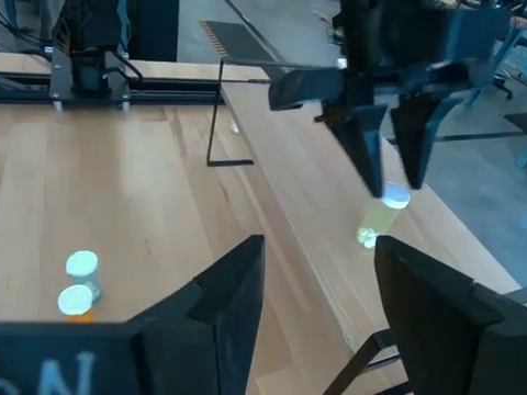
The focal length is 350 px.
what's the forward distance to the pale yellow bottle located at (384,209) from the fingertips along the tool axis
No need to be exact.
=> 18 centimetres
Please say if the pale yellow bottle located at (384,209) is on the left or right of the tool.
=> right
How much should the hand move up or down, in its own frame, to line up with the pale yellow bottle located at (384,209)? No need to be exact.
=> down by 6 centimetres
